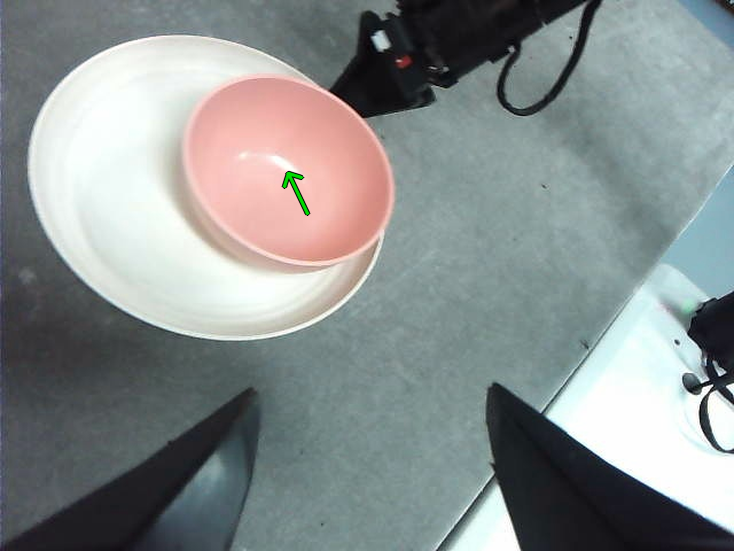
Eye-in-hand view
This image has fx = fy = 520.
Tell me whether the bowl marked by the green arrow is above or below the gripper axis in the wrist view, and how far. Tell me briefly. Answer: It's 0.013 m up.
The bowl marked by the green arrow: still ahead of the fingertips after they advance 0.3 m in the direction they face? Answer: no
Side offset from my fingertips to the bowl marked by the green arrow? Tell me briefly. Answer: Looks like 0.061 m left.
